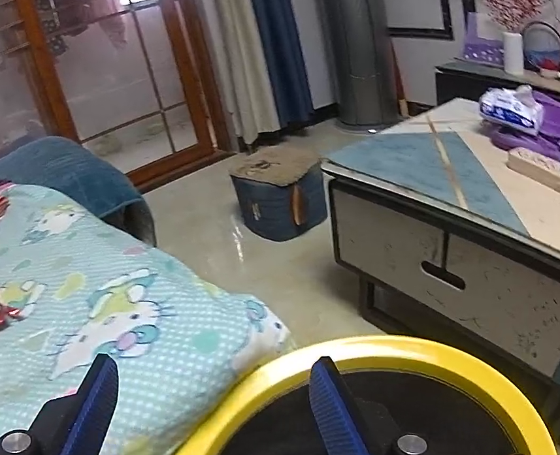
[INFO] the yellow-rimmed bin at (355, 353) camera range: 0.31 meters
[INFO] the point at (156, 23) vs the point at (525, 438) farther: The point at (156, 23)
[INFO] the point at (378, 61) depth (from camera): 2.14 meters
[INFO] the point at (210, 35) depth (from camera): 1.95 meters
[INFO] nearer item, the point at (332, 218) vs the point at (430, 46): The point at (332, 218)
[INFO] distance camera to the point at (381, 271): 0.88 meters
[INFO] Euclidean the point at (210, 35)–the yellow-rimmed bin at (355, 353): 2.04 meters
